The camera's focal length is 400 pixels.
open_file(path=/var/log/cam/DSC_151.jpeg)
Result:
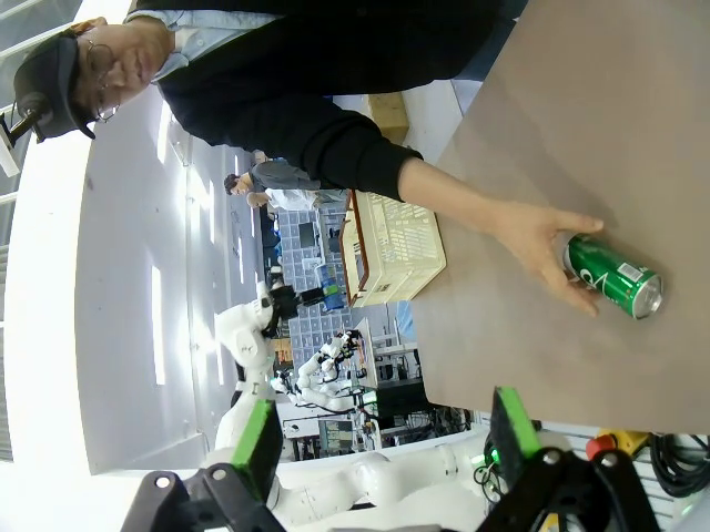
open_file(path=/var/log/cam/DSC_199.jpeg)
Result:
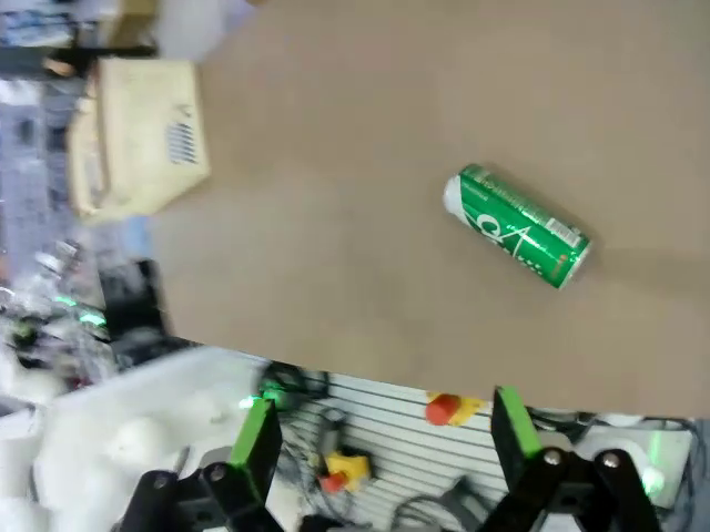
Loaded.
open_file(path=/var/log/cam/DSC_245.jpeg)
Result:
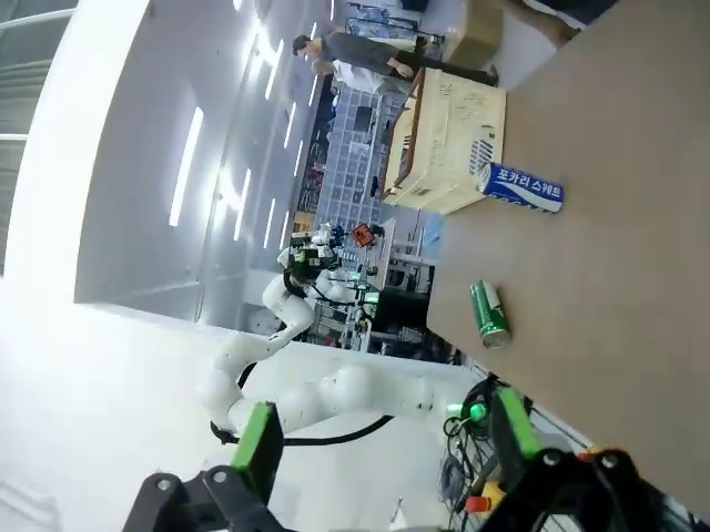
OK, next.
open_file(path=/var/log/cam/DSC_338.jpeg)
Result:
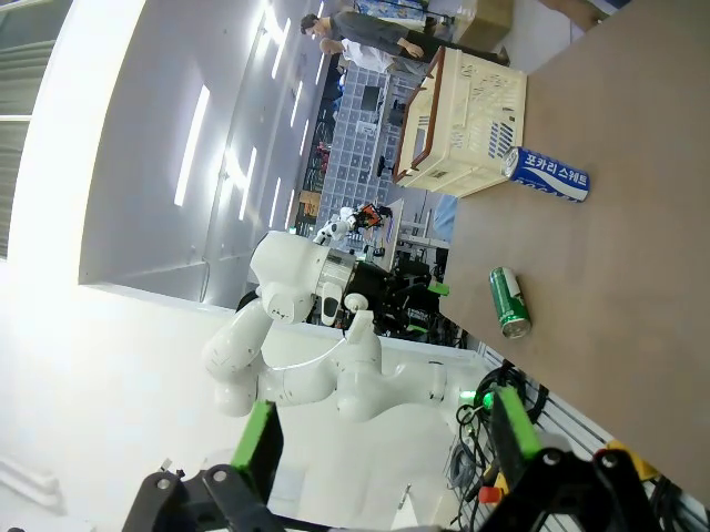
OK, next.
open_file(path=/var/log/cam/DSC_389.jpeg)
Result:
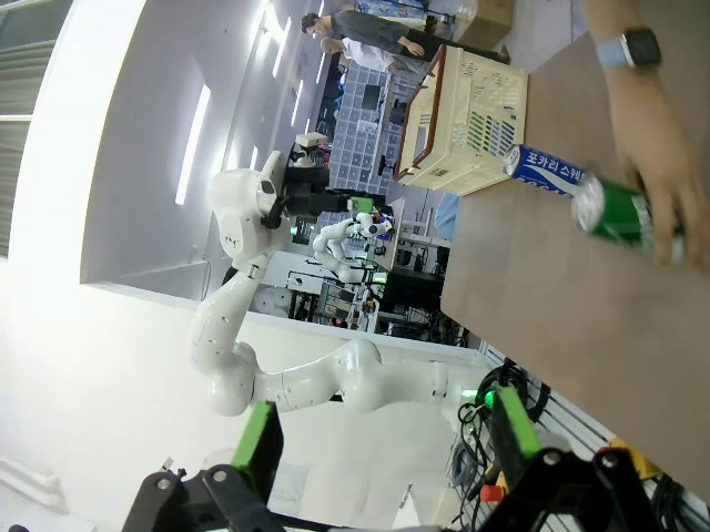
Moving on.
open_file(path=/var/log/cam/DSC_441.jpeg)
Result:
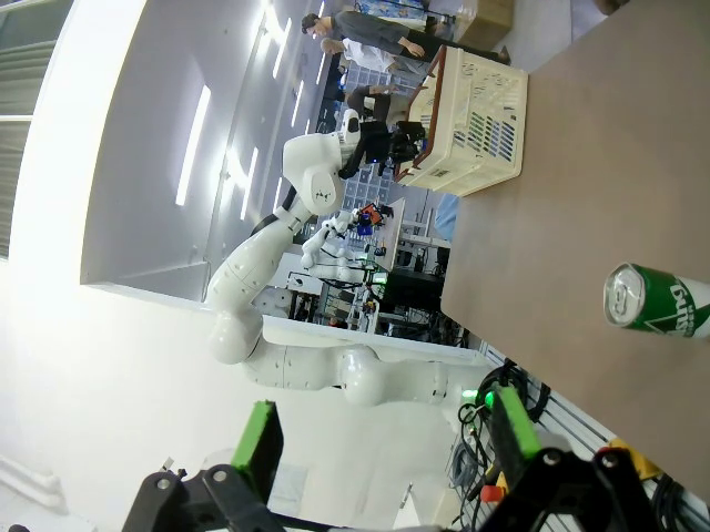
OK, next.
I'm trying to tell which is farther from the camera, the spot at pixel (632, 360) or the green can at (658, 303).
spot at pixel (632, 360)
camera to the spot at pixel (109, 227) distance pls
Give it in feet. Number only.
6.6
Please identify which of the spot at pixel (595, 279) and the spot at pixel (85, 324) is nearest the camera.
spot at pixel (595, 279)
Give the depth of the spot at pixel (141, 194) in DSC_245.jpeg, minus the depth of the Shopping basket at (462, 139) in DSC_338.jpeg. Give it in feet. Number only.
5.5
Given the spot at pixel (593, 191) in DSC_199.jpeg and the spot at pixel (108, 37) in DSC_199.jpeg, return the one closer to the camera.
spot at pixel (593, 191) in DSC_199.jpeg
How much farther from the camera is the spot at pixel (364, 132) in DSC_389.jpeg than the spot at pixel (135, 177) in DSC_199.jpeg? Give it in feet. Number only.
18.3
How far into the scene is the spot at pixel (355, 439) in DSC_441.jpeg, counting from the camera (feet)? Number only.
6.5
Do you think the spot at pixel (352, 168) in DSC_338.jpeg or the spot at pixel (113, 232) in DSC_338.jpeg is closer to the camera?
spot at pixel (113, 232) in DSC_338.jpeg
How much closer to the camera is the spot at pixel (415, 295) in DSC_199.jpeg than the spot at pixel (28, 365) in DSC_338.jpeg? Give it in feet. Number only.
4.4
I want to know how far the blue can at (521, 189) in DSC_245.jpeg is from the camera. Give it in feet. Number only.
1.7
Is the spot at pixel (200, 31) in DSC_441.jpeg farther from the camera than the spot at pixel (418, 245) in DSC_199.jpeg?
yes
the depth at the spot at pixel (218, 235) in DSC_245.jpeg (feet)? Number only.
13.8
